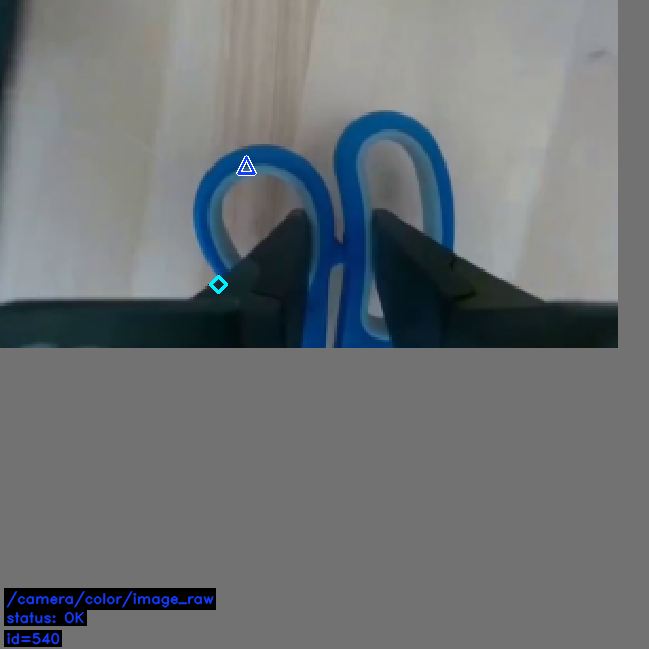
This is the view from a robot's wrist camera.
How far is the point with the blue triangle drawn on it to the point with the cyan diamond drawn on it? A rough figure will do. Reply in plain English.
The direct distance between the point with the blue triangle drawn on it and the point with the cyan diamond drawn on it works out to 5 cm.
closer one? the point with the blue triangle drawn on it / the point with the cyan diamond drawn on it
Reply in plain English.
Between the point with the blue triangle drawn on it and the point with the cyan diamond drawn on it, the one that comes first in depth is the point with the cyan diamond drawn on it.
